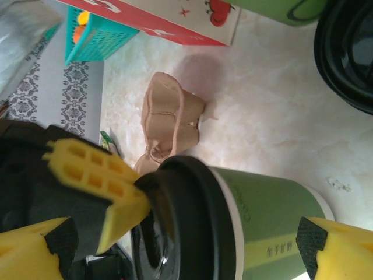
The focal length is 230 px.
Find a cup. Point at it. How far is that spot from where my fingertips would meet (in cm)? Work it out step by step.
Where the fingertips would meet: at (188, 229), depth ≈ 9.3 cm
Cup: at (271, 224), depth ≈ 11.7 cm
Ahead = object depth - fingertip depth = 11.7 - 9.3 = 2.4 cm
Right of the fingertips ≈ 4.3 cm
Down from the fingertips ≈ 0.7 cm
Distance = √(ahead² + right² + down²) = √(2.4² + 4.3² + 0.7²) = 5.0 cm
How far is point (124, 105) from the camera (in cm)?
52.9
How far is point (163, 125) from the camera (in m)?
0.33
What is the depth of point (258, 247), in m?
0.11
